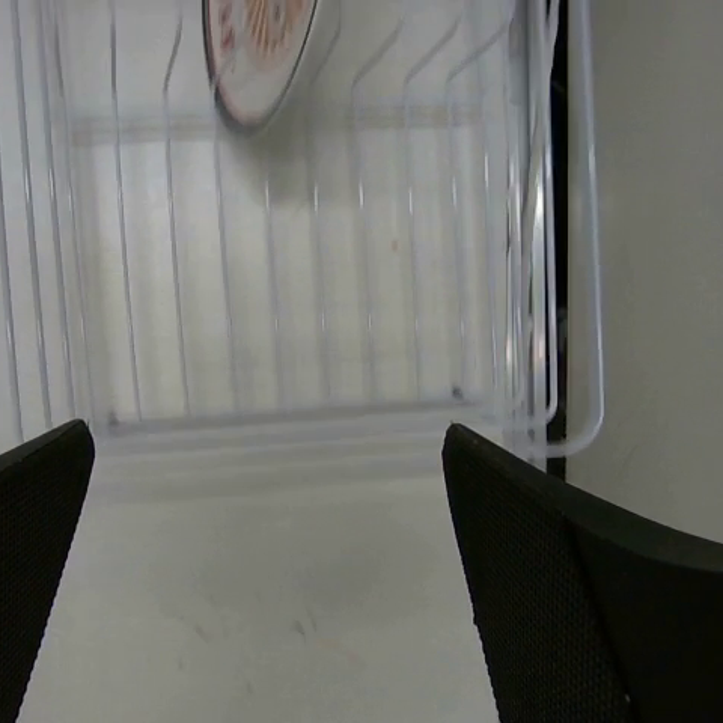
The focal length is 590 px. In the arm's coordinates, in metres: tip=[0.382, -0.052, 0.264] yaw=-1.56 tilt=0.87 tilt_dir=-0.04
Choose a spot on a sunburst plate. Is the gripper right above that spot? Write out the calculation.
Sunburst plate: pixel (264, 51)
Going straight down, the gripper lands at: (262, 387)
Error right in the picture: about 0.000 m
Error up in the picture: about 0.168 m
Picture right, in the arm's axes = (cos(yaw), sin(yaw)) = (cos(-1.56), sin(-1.56)) = (0.011, -1.000)
Picture up, in the arm's axes = (-sin(yaw), cos(yaw)) = (1.000, 0.011)
Move = error right * picture right + error up * picture up = 0.000 * (0.011, -1.000) + 0.168 * (1.000, 0.011) = (0.168, 0.002) m
Target = tip + move = (0.382, -0.052) + (0.168, 0.002) = (0.550, -0.050) m
Length of the move = sqrt(0.168^2 + 0.002^2) = 0.168 m
Lined up (within 0.02 m)? 0.168 >= 0.02, so no
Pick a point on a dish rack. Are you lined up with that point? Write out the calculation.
Dish rack: pixel (308, 424)
Going straight down, the gripper lands at: (262, 387)
Error right in the picture: about 0.032 m
Error up in the picture: about -0.024 m
Picture right, in the arm's axes = (cos(yaw), sin(yaw)) = (cos(-1.56), sin(-1.56)) = (0.011, -1.000)
Picture up, in the arm's axes = (-sin(yaw), cos(yaw)) = (1.000, 0.011)
Move = error right * picture right + error up * picture up = 0.032 * (0.011, -1.000) + (-0.024) * (1.000, 0.011) = (-0.024, -0.032) m
Target = tip + move = (0.382, -0.052) + (-0.024, -0.032) = (0.358, -0.084) m
Length of the move = sqrt((-0.024)^2 + (-0.032)^2) = 0.040 m
Lined up (within 0.02 m)? 0.040 >= 0.02, so no
